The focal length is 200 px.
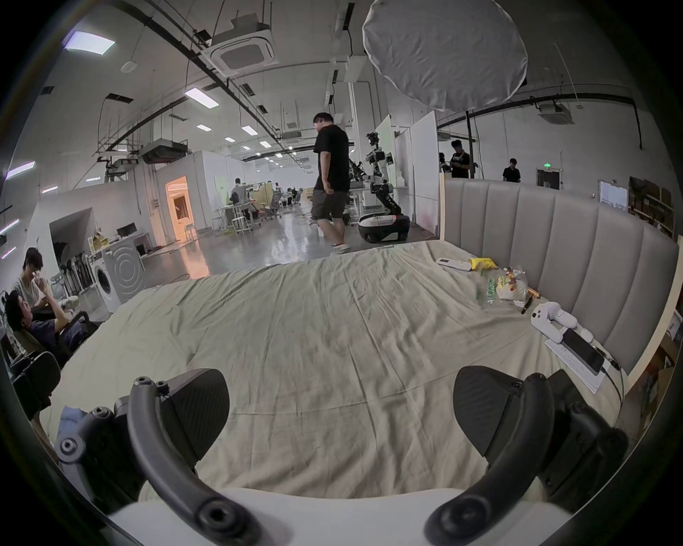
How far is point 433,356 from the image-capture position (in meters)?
0.380

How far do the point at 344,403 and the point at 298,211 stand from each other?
6592mm

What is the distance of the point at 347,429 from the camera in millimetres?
264

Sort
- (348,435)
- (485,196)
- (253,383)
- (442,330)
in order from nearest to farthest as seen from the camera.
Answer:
(348,435) < (253,383) < (442,330) < (485,196)

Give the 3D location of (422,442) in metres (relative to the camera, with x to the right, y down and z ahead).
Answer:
(0.124, 0.261, 0.223)

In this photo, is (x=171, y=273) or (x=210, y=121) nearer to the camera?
(x=171, y=273)

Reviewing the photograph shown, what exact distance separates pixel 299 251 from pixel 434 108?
2545 millimetres

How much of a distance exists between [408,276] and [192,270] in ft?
11.877

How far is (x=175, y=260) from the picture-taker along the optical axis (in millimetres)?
3732

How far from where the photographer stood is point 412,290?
0.630m

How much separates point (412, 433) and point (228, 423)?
1.050 feet

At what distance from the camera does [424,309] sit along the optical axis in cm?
53.1

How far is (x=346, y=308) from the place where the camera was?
587 mm

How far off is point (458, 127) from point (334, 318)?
32.035ft

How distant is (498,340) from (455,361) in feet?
0.463

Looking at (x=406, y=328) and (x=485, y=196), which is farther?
(x=485, y=196)

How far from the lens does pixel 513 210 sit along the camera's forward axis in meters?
0.530

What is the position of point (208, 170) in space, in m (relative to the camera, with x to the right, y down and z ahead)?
(-4.532, -3.518, 5.317)

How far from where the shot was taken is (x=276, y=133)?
19.784 ft

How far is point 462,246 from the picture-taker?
0.889m

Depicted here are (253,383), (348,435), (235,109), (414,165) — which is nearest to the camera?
(348,435)

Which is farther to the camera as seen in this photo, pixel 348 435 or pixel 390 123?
pixel 390 123

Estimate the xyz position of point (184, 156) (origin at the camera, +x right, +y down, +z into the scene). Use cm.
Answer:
(-542.2, -401.5, 477.8)
